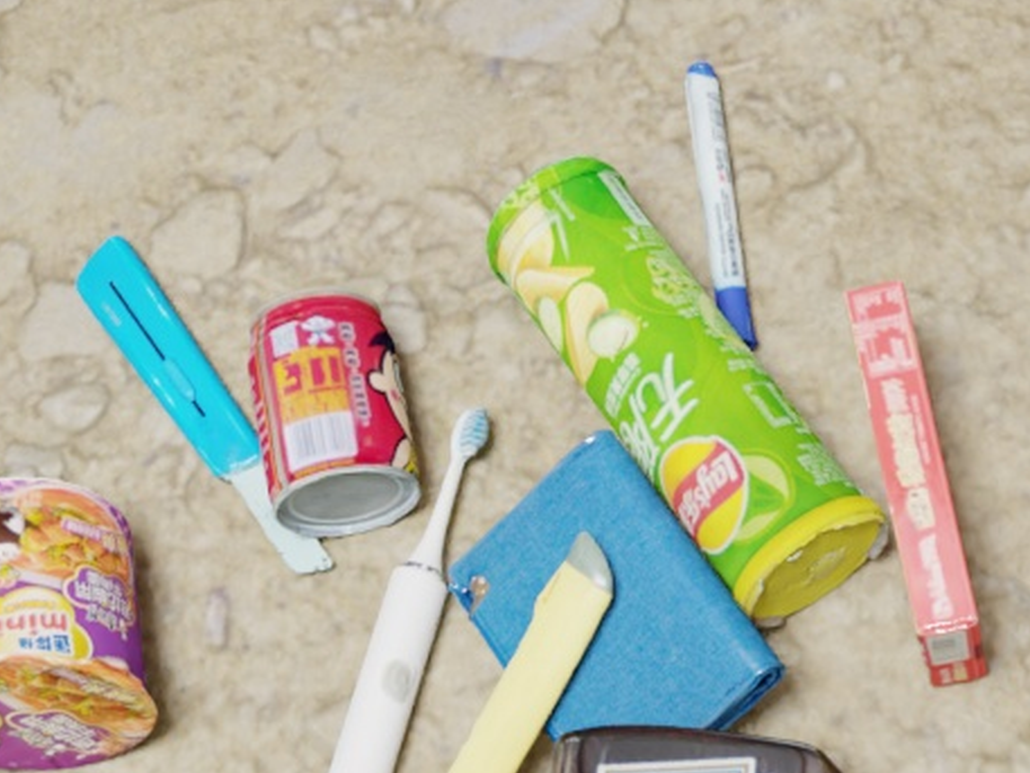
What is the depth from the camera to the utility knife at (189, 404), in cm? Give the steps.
Edges: (95, 251), (312, 574)
Actual span across the view ≈ 18.0 cm
Apparent span = √((312 − 95)² + (574 − 251)²) = 389 px
Focal length ≈ 2070 px
Depth = focal length × actual span / apparent span = 2070 × 18.0 / 389 = 95.8 cm
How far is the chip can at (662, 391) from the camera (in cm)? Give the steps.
Edges: (528, 178), (833, 587)
Actual span across the view ≈ 21.8 cm
Apparent span = √((833 − 528)² + (587 − 178)²) = 510 px
Depth = focal length × actual span / apparent span = 2070 × 21.8 / 510 = 88.5 cm
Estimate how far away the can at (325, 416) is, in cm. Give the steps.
Edges: (313, 294), (352, 534)
Actual span across the view ≈ 10.7 cm
Apparent span = √((352 − 313)² + (534 − 294)²) = 243 px
Depth = focal length × actual span / apparent span = 2070 × 10.7 / 243 = 91.1 cm
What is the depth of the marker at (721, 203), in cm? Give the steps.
Edges: (703, 60), (743, 341)
Actual span across the view ≈ 12.9 cm
Apparent span = √((743 − 703)² + (341 − 60)²) = 284 px
Depth = focal length × actual span / apparent span = 2070 × 12.9 / 284 = 94.0 cm
